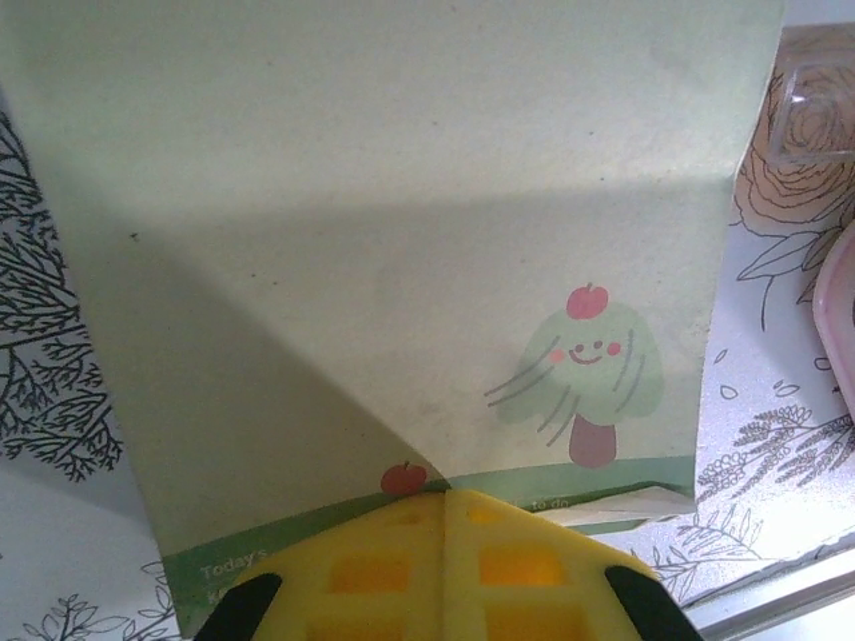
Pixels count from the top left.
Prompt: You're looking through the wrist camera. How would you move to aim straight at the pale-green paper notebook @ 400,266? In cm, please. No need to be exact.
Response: 1 centimetre left / 4 centimetres up.

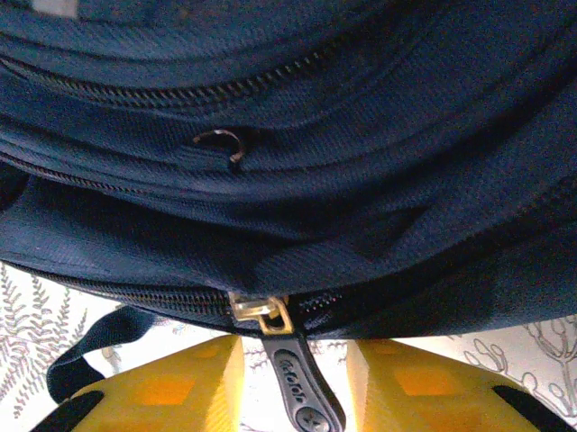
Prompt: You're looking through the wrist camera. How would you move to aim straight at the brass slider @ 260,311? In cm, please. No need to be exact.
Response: 1 centimetre left / 2 centimetres up.

